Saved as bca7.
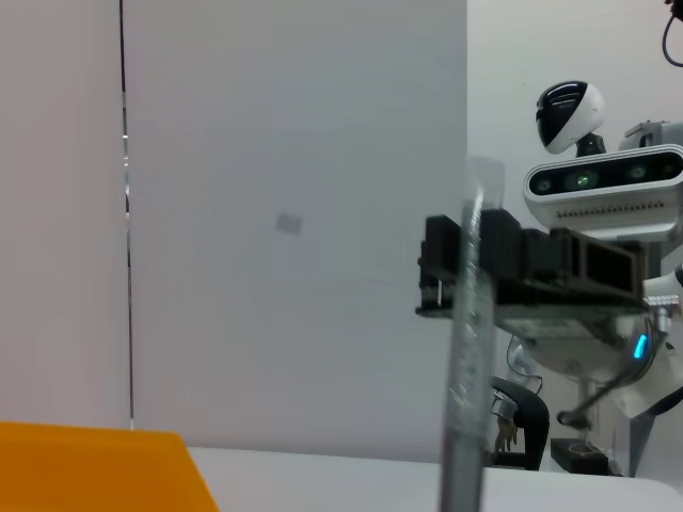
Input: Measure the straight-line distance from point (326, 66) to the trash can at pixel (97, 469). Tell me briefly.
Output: I'd say 19.3 inches.
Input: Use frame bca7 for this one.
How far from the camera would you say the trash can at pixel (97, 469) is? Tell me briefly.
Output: 16.9 inches.
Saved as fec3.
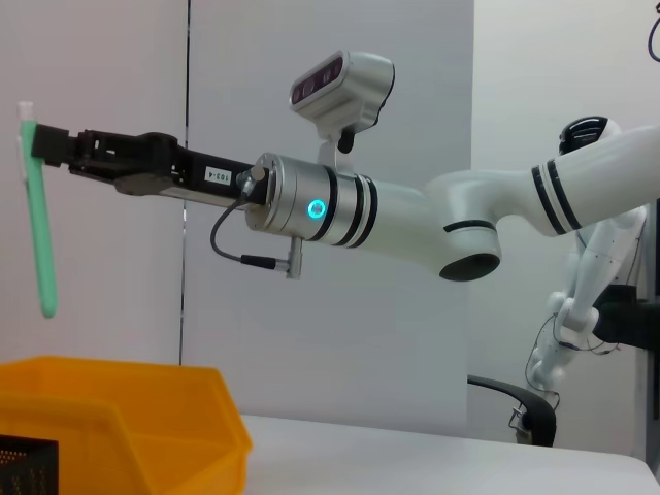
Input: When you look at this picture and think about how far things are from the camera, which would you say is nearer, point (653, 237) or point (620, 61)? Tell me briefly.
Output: Pretty sure it's point (653, 237).
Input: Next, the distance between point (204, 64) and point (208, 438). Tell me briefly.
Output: Close to 22.6 inches.
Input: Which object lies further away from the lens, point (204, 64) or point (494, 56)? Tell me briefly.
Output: Point (494, 56) sits farther back.
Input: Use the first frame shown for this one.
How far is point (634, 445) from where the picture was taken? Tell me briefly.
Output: Close to 72.4 inches.
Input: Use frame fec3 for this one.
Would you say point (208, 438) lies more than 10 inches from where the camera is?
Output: Yes.
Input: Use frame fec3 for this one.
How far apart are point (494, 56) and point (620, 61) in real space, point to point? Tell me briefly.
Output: 17.6 inches
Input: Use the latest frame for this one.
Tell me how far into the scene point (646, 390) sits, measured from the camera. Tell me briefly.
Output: 71.4 inches, roughly.
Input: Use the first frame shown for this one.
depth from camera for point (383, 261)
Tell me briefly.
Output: Roughly 28.9 inches from the viewpoint.
